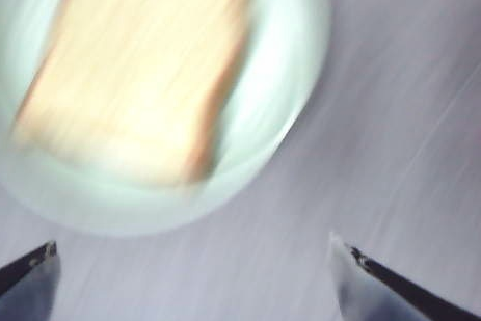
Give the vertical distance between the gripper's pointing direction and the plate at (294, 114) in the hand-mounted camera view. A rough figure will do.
1 centimetre up.
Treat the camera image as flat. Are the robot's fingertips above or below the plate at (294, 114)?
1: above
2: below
2: below
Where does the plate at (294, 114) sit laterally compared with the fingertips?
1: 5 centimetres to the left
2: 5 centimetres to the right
2: 5 centimetres to the right
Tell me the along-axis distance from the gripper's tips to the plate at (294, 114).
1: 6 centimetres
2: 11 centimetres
2: 11 centimetres
